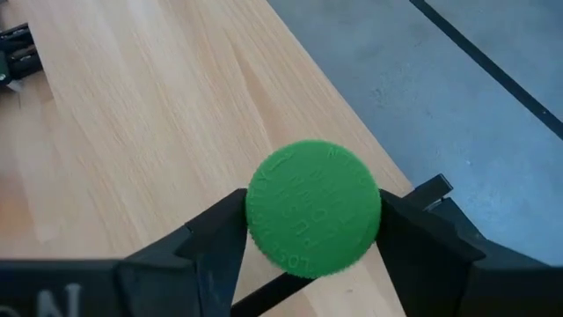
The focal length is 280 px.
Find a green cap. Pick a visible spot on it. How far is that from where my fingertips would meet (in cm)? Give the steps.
Where the fingertips would meet: at (307, 204), depth ≈ 10.9 cm
Green cap: at (313, 199), depth ≈ 8.8 cm
Forward = object depth - fingertip depth = 8.8 - 10.9 = -2.1 cm
Right of the fingertips ≈ 0.0 cm
Down from the fingertips ≈ -0.5 cm
Straight-line distance = √(forward² + right² + down²) = √((-2.1)² + 0.0² + (-0.5)²) = 2.2 cm
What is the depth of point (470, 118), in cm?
119.0
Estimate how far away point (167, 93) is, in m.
0.214
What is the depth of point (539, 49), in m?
1.326
